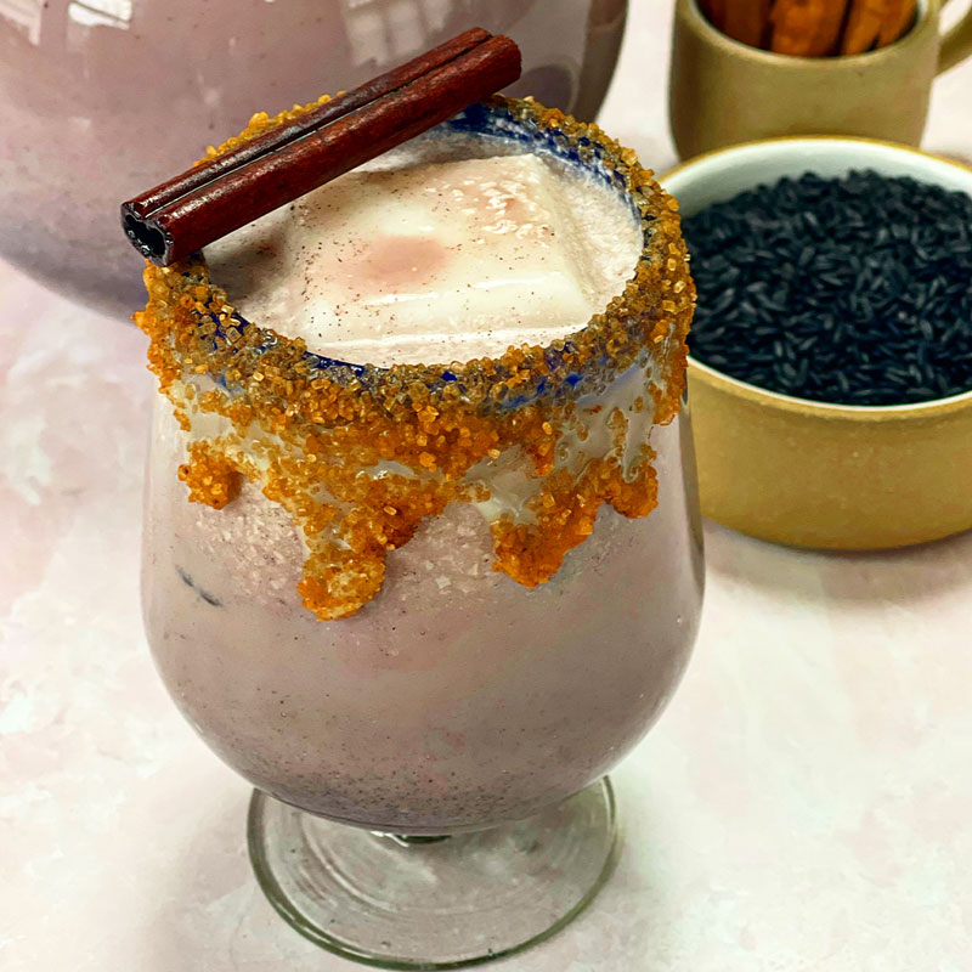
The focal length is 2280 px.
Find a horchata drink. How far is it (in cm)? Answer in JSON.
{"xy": [429, 524], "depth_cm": 37.5}
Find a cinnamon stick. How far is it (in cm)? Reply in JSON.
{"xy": [318, 145], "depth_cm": 40.7}
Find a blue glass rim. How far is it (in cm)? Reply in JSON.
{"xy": [557, 350], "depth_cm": 36.5}
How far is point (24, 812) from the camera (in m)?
0.50
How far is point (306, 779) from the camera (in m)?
0.42
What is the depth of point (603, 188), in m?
0.42
